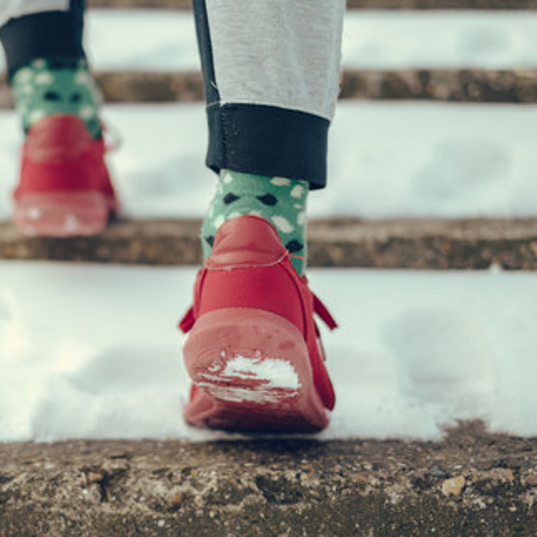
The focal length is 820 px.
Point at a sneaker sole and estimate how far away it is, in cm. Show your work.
Location: (251, 374)
Endpoints: (192, 331), (325, 426)
Apparent size = √((325 − 192)² + (426 − 331)²) = 163 px
Actual size ≈ 11.1 cm
Distance = focal length × actual size / apparent size = 820 × 11.1 / 163 = 55.8 cm
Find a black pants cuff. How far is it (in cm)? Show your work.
Location: (268, 142)
Endpoints: (208, 128), (325, 153)
Apparent size = √((325 − 208)² + (153 − 128)²) = 120 px
Actual size ≈ 8.1 cm
Distance = focal length × actual size / apparent size = 820 × 8.1 / 120 = 55.4 cm
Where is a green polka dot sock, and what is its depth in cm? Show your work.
Location: (263, 205)
Endpoints: (213, 197), (306, 221)
Apparent size = √((306 − 213)² + (221 − 197)²) = 96 px
Actual size ≈ 7.0 cm
Distance = focal length × actual size / apparent size = 820 × 7.0 / 96 = 59.8 cm
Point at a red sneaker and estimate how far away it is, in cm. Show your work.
Location: (255, 338)
Endpoints: (240, 216), (266, 429)
Apparent size = √((266 − 240)² + (429 − 216)²) = 215 px
Actual size ≈ 15.0 cm
Distance = focal length × actual size / apparent size = 820 × 15.0 / 215 = 57.2 cm
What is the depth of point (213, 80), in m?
0.57
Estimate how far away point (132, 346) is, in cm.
75.3
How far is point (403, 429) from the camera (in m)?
0.64
